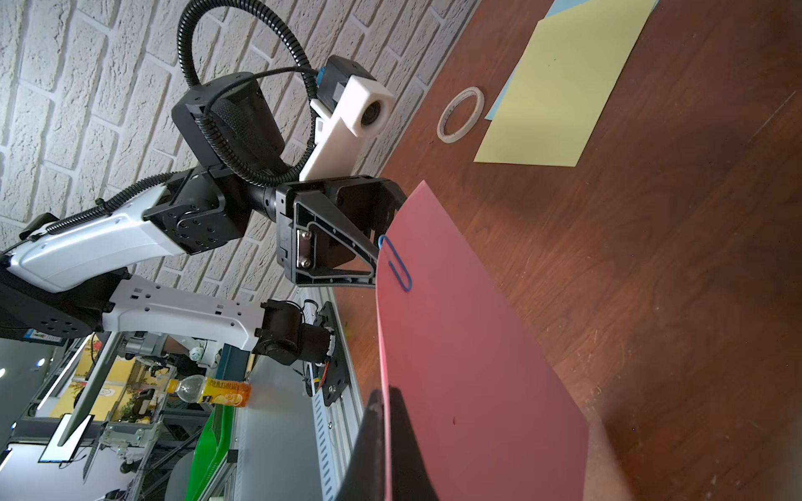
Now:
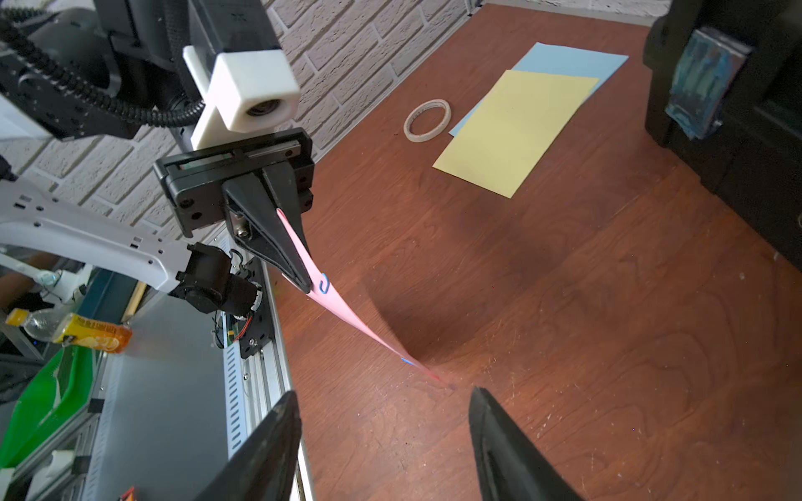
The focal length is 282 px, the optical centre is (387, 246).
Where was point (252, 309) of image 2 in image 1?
[328, 355]
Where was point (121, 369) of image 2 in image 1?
[247, 421]
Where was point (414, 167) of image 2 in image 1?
[455, 169]
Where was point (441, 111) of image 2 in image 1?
[473, 99]
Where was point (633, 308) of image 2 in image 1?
out of view
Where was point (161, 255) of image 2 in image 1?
[240, 316]
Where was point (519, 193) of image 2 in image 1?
[586, 156]
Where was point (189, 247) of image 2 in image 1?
[262, 305]
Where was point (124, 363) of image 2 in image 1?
[248, 415]
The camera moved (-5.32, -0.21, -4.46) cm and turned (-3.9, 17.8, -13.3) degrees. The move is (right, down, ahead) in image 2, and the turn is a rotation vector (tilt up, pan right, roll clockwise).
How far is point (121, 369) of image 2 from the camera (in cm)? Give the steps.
Same point in image 1: (247, 421)
Lens distortion: small, but non-square pixels can throw off triangulation
Depth ~ 67.6 cm
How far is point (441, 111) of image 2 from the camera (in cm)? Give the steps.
Same point in image 1: (473, 99)
Lens distortion: small, but non-square pixels can throw off triangulation
Depth ~ 52.4 cm
